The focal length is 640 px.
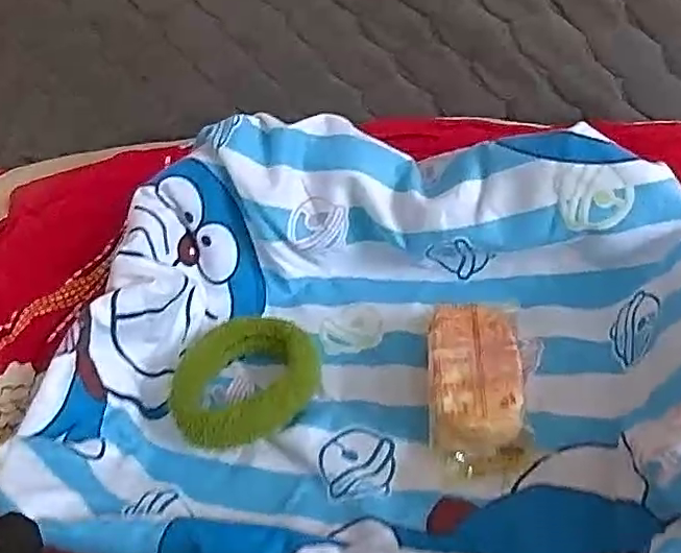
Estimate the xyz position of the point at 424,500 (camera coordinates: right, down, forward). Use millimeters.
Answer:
(33, 88, 241)

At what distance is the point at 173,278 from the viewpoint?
0.333m

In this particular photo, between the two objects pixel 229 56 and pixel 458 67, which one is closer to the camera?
pixel 458 67

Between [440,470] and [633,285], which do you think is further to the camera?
[633,285]

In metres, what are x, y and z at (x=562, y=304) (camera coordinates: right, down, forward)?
(0.111, 0.012, 0.309)

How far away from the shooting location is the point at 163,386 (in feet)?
1.076

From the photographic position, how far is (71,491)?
242 millimetres

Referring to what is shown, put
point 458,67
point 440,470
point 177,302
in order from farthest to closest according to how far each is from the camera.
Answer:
point 458,67 → point 177,302 → point 440,470

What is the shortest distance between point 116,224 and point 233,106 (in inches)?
8.00

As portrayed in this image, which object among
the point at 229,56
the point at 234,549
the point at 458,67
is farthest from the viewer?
the point at 229,56

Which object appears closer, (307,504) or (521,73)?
(307,504)

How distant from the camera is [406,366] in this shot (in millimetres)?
302

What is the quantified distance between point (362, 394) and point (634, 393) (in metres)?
0.124

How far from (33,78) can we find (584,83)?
0.565 metres

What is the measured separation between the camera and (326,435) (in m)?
0.275

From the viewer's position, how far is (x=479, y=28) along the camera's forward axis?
0.528 m

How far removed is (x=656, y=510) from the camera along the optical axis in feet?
0.613

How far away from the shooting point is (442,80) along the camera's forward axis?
561 millimetres

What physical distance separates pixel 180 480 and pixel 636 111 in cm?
47.9

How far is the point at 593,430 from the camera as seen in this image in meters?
0.249

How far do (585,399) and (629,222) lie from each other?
9.2 centimetres

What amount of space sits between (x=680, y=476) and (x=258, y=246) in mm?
259

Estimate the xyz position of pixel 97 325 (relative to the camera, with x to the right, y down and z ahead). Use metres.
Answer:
(-0.121, 0.018, 0.303)
